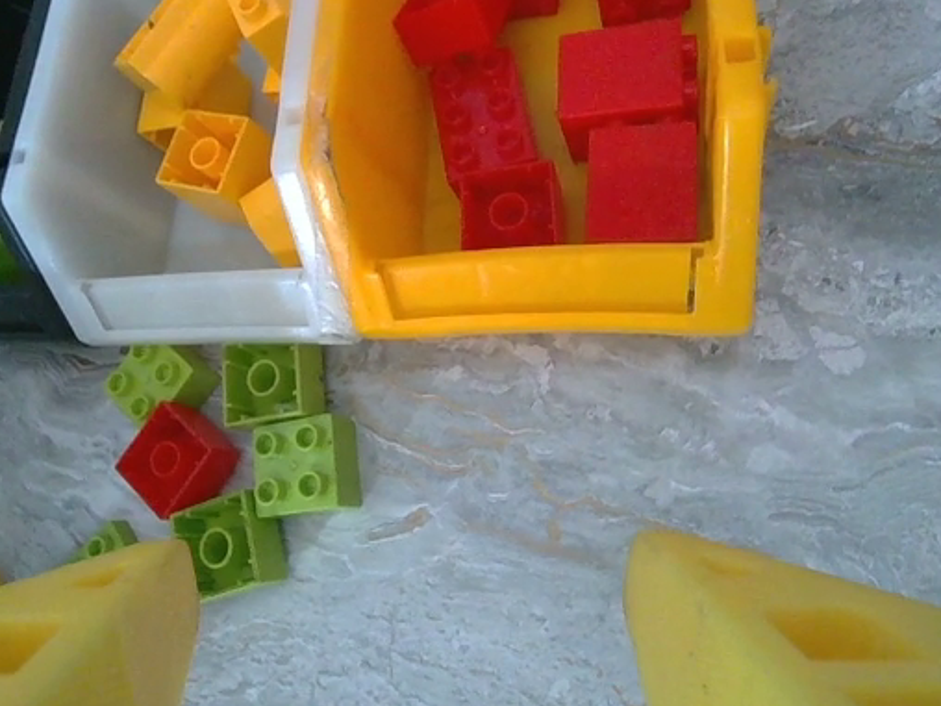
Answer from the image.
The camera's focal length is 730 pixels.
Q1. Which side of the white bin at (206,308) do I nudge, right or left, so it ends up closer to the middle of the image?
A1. left

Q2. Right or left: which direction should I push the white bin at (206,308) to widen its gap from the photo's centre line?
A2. left

